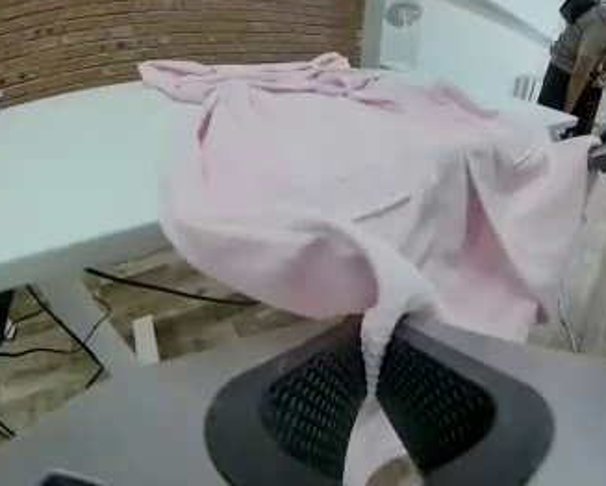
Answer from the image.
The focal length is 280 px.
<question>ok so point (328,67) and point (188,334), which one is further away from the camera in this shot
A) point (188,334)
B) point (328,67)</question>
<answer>A</answer>
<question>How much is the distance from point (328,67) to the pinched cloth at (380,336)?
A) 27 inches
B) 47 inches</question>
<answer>A</answer>
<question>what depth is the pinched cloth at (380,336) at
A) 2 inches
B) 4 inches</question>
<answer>B</answer>
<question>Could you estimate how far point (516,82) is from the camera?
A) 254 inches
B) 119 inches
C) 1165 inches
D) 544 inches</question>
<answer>B</answer>
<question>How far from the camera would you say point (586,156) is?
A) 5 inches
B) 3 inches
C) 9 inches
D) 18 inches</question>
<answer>C</answer>
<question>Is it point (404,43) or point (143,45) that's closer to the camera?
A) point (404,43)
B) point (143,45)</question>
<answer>B</answer>
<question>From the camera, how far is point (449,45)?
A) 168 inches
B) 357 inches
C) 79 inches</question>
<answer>C</answer>
